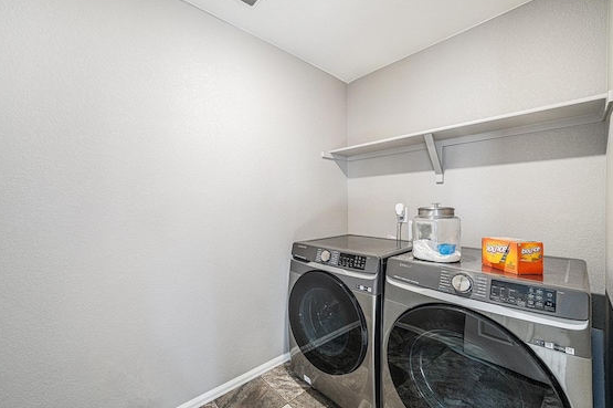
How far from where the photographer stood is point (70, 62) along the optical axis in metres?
1.10

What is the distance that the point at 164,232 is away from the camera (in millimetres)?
1362

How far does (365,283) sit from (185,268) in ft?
3.29

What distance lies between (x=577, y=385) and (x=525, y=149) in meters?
1.22

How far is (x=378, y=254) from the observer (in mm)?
1370

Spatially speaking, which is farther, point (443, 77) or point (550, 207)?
point (443, 77)

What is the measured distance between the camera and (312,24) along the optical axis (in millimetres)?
1683

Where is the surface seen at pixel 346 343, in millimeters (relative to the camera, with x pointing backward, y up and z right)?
(-1416, -777, 216)

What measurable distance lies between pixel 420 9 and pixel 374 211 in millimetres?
1384

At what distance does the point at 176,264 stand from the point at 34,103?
93 centimetres

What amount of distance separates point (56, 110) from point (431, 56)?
7.33 feet

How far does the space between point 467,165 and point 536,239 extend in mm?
568

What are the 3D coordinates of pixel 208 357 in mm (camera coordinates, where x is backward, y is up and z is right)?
(-1511, -938, -603)

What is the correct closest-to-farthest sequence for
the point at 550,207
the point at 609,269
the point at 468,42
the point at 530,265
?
the point at 530,265
the point at 609,269
the point at 550,207
the point at 468,42

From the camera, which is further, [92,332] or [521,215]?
[521,215]

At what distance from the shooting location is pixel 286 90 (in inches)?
77.1

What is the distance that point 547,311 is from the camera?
850 millimetres

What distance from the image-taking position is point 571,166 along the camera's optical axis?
1.42m

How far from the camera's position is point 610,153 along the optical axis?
1192 mm

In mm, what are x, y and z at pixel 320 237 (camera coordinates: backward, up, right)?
(-2174, -288, 113)

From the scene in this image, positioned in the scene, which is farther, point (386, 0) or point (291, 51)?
point (291, 51)

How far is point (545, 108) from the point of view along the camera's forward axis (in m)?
1.27

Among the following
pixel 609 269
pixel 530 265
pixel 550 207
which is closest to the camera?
pixel 530 265
